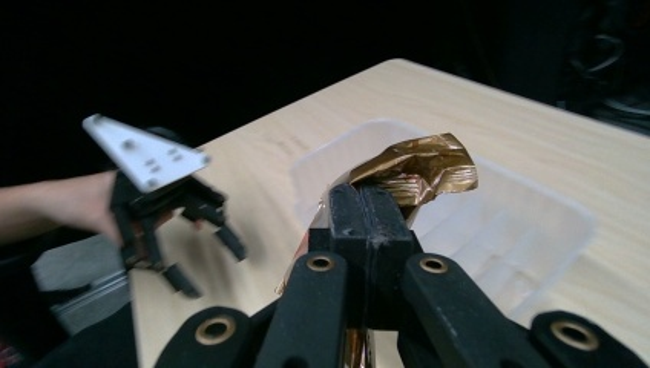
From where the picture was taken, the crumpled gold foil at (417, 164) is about 11.7 centimeters away.
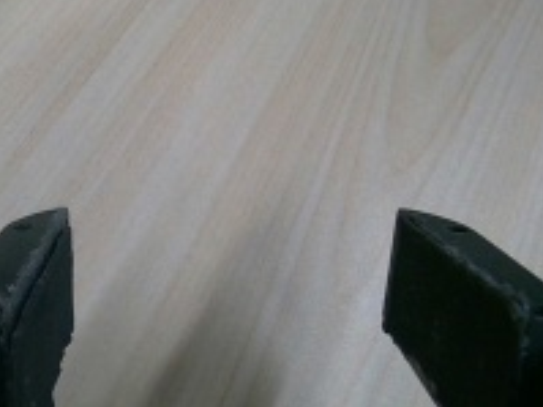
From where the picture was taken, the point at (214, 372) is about 12.8 centimeters away.
